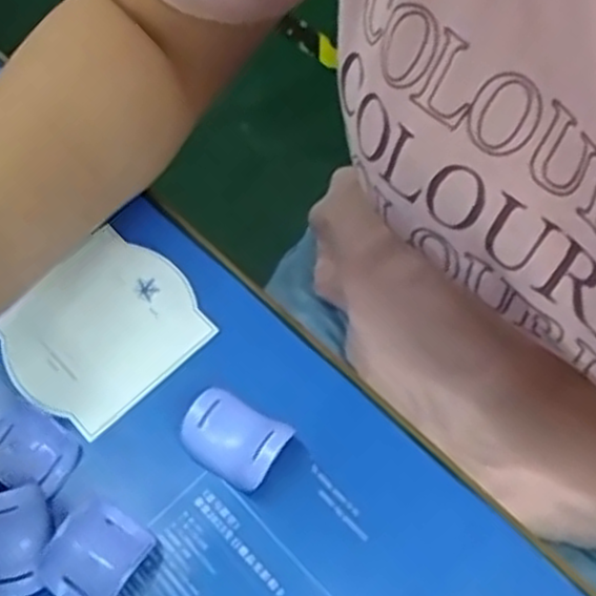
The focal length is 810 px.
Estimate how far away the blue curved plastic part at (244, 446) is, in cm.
30.8
